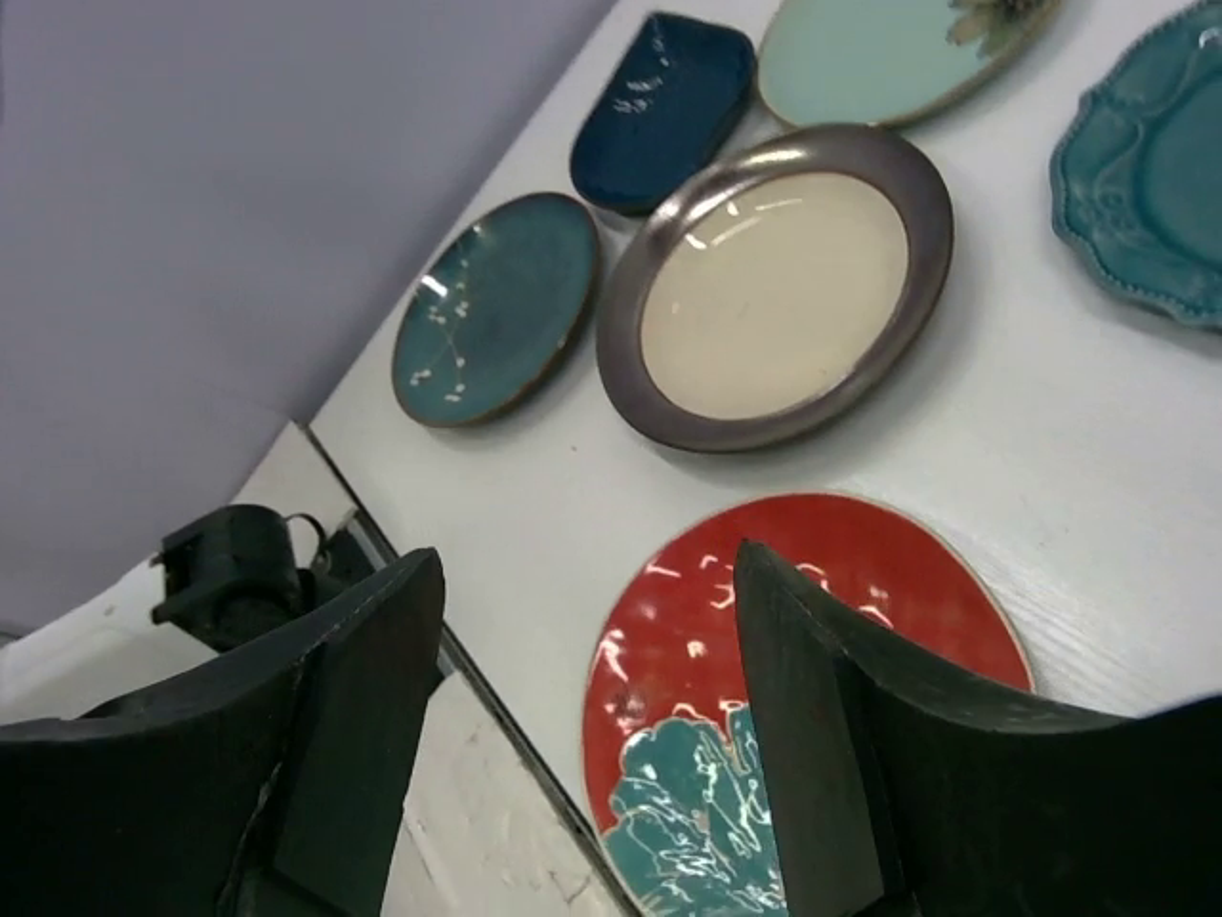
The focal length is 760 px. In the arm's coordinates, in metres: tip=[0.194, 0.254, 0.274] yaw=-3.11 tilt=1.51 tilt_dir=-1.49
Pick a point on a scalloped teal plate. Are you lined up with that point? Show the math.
Scalloped teal plate: pixel (1135, 163)
Spot straight below the gripper: (927, 784)
Gap right in the picture ≈ 0.167 m
Gap up in the picture ≈ 0.247 m
Picture right, in the arm's axes = (cos(yaw), sin(yaw)) = (cos(-3.11), sin(-3.11)) = (-1.000, -0.032)
Picture up, in the arm's axes = (-sin(yaw), cos(yaw)) = (0.032, -1.000)
Move = gap right · picture right + gap up · picture up = 0.167 · (-1.000, -0.032) + 0.247 · (0.032, -1.000) = (-0.159, -0.252) m
Goal = tip + move = (0.194, 0.254) + (-0.159, -0.252) = (0.035, 0.002) m
Distance to move = √((-0.159)² + (-0.252)²) = 0.298 m
Lined up (within 0.02 m)? 0.298 ≥ 0.02, so no
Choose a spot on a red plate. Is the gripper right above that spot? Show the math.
Red plate: pixel (669, 663)
Spot straight below the gripper: (927, 784)
Gap right in the picture ≈ -0.112 m
Gap up in the picture ≈ 0.071 m
Picture right, in the arm's axes = (cos(yaw), sin(yaw)) = (cos(-3.11), sin(-3.11)) = (-1.000, -0.032)
Picture up, in the arm's axes = (-sin(yaw), cos(yaw)) = (0.032, -1.000)
Move = gap right · picture right + gap up · picture up = -0.112 · (-1.000, -0.032) + 0.071 · (0.032, -1.000) = (0.114, -0.067) m
Goal = tip + move = (0.194, 0.254) + (0.114, -0.067) = (0.308, 0.187) m
Distance to move = √(0.114² + (-0.067)²) = 0.132 m
Lined up (within 0.02 m)? 0.132 ≥ 0.02, so no
